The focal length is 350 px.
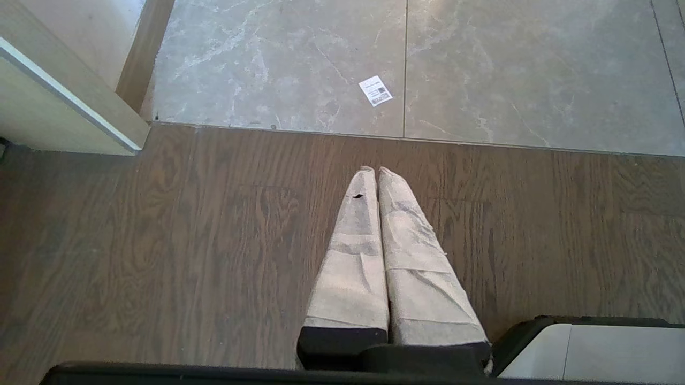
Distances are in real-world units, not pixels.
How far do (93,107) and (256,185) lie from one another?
1.024 ft

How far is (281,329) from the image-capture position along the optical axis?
2.087 ft

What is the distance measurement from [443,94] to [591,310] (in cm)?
52.6

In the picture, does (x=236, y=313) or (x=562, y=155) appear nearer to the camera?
(x=236, y=313)

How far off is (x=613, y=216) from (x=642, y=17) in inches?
21.68

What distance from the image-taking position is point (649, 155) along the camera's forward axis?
0.73 meters

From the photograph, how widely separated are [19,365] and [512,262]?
0.93 meters

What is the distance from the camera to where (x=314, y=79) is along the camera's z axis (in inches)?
32.13

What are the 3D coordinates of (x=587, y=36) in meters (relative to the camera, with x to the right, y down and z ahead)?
(0.601, -0.401, 0.842)

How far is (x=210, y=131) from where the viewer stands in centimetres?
77.1

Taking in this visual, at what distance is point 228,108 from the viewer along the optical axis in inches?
31.20

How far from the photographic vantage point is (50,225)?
0.71 m

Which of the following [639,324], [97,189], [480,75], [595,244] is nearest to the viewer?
[639,324]

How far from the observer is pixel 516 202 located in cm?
71.0

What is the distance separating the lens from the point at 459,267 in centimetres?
67.0

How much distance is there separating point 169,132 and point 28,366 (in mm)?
504

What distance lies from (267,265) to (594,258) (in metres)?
0.64

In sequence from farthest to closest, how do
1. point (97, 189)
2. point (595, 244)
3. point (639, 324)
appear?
point (97, 189) > point (595, 244) > point (639, 324)

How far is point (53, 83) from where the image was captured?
530 millimetres

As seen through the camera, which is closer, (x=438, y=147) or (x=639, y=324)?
(x=639, y=324)

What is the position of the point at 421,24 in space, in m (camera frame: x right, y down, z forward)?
(0.199, -0.438, 0.864)

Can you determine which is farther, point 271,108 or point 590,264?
point 271,108

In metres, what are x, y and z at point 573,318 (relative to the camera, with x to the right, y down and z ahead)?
(0.273, 0.140, 0.408)
